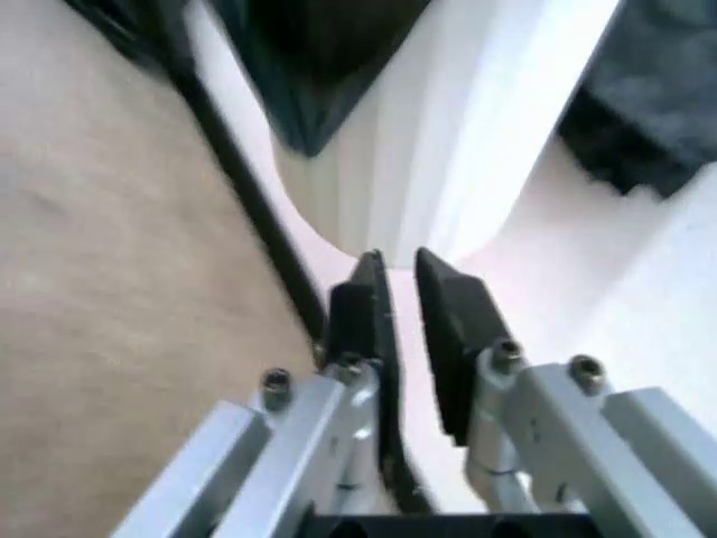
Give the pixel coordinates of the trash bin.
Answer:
(415, 146)

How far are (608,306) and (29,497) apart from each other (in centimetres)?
53.4

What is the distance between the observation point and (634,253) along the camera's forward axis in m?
0.403

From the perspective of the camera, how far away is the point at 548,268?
17.28 inches

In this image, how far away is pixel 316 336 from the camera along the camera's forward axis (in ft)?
1.874

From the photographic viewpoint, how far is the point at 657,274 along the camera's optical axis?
1.290 feet

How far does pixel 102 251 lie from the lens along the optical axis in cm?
37.8

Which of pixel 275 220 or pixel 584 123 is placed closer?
pixel 584 123

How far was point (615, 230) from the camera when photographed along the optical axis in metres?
0.411

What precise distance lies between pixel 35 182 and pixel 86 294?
0.108 m

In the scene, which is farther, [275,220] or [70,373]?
[275,220]

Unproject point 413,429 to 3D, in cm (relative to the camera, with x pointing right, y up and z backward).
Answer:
(8.2, -16.4, -50.3)

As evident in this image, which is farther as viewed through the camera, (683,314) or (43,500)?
(683,314)

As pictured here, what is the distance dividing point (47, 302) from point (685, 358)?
61.3cm

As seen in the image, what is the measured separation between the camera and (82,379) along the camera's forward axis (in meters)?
0.296

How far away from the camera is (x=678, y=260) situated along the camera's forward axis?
386 millimetres

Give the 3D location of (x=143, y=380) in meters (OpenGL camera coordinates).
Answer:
(-0.195, -0.076, -0.336)

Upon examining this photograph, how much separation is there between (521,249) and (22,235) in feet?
1.700
